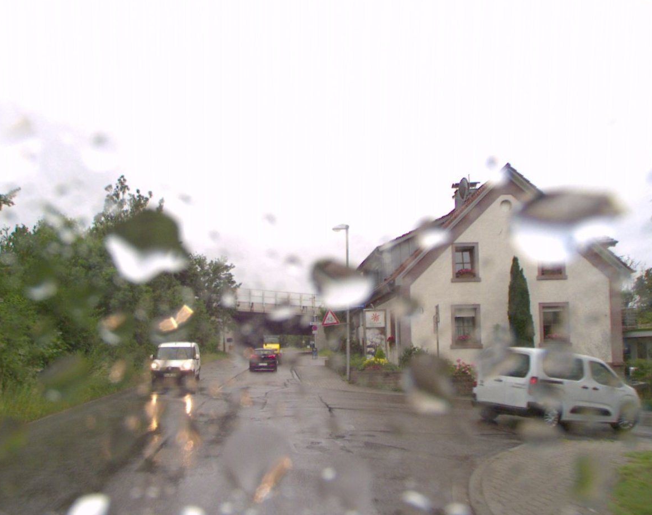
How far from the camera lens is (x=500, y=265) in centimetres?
2452

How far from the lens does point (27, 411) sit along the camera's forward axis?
34.5ft

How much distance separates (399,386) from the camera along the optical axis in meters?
20.5

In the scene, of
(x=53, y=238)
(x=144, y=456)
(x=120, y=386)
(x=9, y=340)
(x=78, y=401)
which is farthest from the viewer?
(x=53, y=238)

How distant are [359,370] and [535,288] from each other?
335 inches

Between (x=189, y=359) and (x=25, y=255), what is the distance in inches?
351

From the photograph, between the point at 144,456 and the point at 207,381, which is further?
the point at 207,381

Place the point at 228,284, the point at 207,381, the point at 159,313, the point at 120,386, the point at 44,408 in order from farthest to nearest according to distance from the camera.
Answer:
1. the point at 228,284
2. the point at 159,313
3. the point at 207,381
4. the point at 120,386
5. the point at 44,408

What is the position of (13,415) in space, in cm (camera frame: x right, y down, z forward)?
(-630, 310, 979)

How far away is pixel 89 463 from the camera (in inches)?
248

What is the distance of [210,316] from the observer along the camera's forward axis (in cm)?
7071

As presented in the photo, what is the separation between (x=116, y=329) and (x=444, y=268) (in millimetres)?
14215

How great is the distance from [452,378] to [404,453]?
44.3ft

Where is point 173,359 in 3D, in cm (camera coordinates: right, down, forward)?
(-620, 402, 2080)

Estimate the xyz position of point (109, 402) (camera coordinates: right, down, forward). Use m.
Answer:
(-6.03, 3.92, 13.94)

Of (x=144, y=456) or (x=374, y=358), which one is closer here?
(x=144, y=456)

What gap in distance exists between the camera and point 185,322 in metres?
46.0

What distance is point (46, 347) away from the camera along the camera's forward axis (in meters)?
14.3

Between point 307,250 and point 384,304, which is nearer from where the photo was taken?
point 307,250

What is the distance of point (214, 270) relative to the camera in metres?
75.6

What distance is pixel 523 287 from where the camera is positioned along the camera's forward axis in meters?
23.2

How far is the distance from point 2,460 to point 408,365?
1607 centimetres

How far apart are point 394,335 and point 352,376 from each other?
5.00 metres
